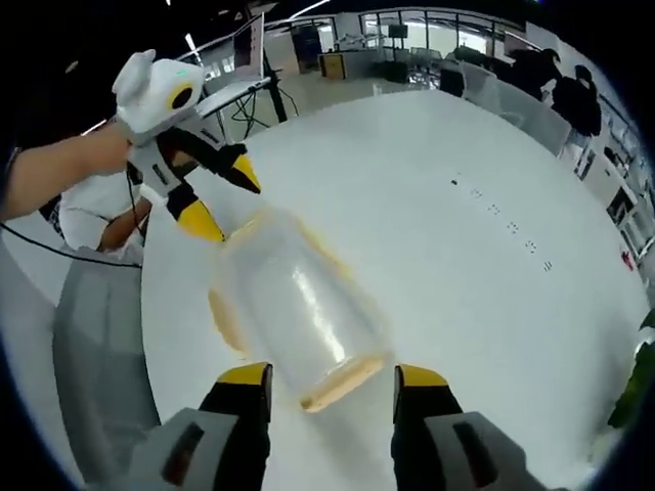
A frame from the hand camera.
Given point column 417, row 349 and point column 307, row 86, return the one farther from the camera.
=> point column 307, row 86
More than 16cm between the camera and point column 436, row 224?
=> yep
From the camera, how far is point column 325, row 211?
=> about 31.1cm
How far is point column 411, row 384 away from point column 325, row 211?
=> about 26.8cm
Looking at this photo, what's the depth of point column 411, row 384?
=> about 8.0cm
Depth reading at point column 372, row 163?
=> about 36.2cm
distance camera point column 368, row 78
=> about 344.1cm
